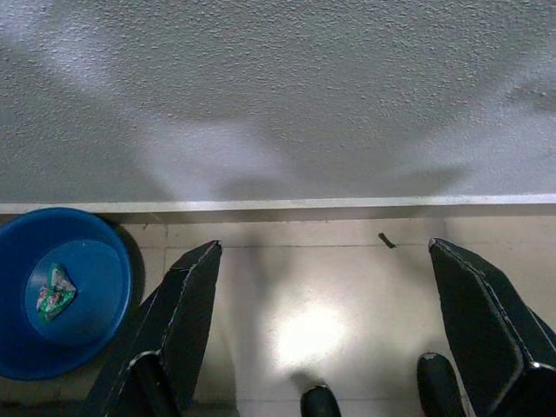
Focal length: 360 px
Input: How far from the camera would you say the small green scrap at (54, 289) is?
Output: Around 0.669 metres.
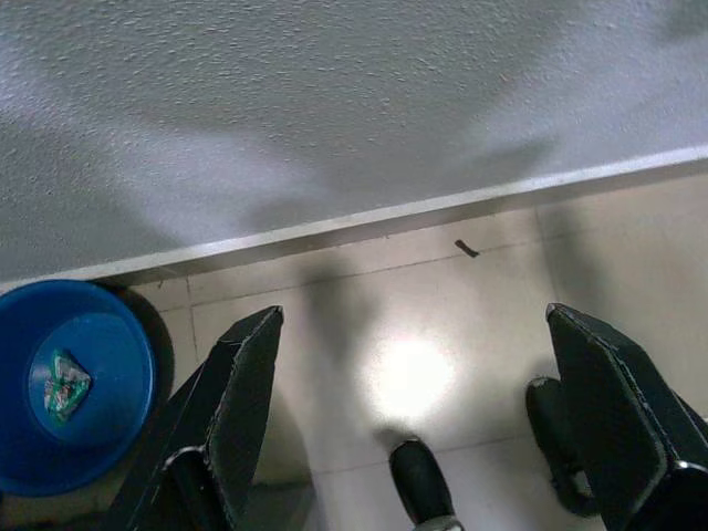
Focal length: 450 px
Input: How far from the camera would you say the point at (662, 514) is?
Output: Around 0.076 metres.
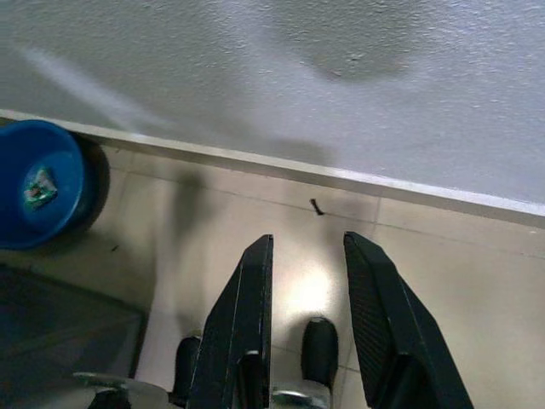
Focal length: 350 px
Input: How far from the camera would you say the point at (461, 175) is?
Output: Around 0.511 metres.
